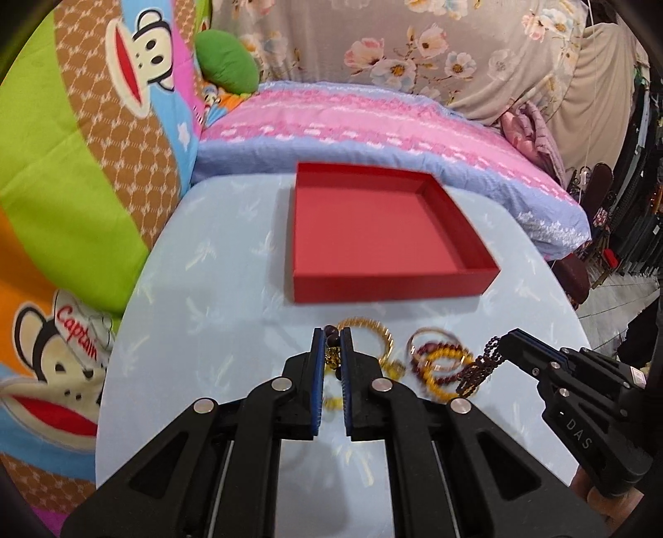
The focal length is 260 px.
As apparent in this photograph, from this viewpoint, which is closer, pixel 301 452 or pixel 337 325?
pixel 301 452

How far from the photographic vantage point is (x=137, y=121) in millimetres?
234

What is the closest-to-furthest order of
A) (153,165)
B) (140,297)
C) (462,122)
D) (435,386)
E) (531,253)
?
(435,386) → (140,297) → (153,165) → (531,253) → (462,122)

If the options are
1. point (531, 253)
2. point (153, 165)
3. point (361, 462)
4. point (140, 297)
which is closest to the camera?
point (361, 462)

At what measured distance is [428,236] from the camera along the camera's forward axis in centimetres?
36.3

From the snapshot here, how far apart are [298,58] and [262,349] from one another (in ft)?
3.98

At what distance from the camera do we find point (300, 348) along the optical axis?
0.23 m

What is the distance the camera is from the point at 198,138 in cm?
43.8

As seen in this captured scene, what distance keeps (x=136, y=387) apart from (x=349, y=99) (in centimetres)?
105.0

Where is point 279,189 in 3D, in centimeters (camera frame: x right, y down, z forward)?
(-9.0, -13.5, 41.3)

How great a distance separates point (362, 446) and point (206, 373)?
15.4cm

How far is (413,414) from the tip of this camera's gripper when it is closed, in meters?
0.08

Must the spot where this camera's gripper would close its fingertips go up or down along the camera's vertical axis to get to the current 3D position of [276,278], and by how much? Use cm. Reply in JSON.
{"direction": "up", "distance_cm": 2.4}

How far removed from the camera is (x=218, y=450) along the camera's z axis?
5.2cm

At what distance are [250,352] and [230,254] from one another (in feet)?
0.45

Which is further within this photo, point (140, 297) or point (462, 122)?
point (462, 122)

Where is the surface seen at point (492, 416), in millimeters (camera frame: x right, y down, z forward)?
(165, 153, 191)

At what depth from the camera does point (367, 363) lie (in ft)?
0.29

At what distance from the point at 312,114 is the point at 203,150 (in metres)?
0.34

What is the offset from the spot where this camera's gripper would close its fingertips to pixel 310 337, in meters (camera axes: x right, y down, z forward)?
(-0.020, 0.032, 0.111)

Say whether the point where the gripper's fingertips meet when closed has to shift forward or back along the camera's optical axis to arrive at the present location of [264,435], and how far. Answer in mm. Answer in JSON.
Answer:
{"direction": "back", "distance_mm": 81}

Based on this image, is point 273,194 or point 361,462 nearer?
point 361,462

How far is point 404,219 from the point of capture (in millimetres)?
385

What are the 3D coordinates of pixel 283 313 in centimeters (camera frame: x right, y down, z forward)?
(-5.0, 4.5, 25.7)

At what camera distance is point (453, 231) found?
1.162 feet

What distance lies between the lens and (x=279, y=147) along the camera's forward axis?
0.46m

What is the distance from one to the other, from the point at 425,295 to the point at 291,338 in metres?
0.15
